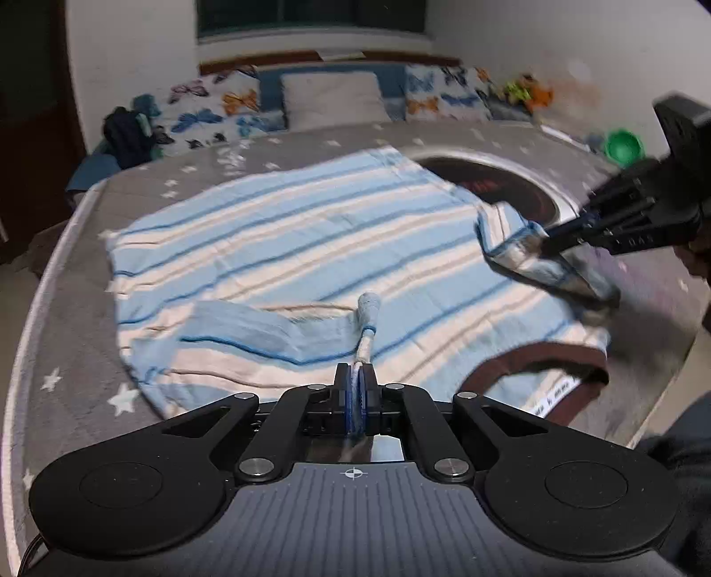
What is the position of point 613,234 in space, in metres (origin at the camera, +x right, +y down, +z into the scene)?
(0.194, -0.043, 0.192)

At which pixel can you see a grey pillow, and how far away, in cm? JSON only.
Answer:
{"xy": [332, 98], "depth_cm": 166.1}

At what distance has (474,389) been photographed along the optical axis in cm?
18.9

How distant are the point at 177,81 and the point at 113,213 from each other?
1712 millimetres

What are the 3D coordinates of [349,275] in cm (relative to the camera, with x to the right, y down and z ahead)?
(-0.4, -1.3, 26.7)

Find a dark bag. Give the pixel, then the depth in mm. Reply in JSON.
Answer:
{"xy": [126, 137], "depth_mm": 980}

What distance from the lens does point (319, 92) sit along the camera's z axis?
5.390ft

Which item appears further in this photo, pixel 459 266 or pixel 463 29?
pixel 463 29

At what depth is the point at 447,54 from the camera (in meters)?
2.332

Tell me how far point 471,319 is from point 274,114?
1.864 metres

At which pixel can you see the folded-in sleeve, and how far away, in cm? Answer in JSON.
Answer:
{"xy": [266, 329], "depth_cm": 20.1}

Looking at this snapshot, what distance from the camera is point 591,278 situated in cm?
25.8

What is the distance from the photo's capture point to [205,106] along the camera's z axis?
139.8cm

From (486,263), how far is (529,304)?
5.9 centimetres

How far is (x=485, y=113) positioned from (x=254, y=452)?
240.5 cm

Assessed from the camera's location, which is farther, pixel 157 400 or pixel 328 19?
pixel 328 19

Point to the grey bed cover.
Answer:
(66, 355)

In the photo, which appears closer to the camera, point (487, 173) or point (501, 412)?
point (501, 412)

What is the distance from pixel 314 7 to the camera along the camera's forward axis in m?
1.984

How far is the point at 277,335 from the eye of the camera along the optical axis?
0.203 m

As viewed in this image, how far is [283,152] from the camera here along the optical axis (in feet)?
1.661
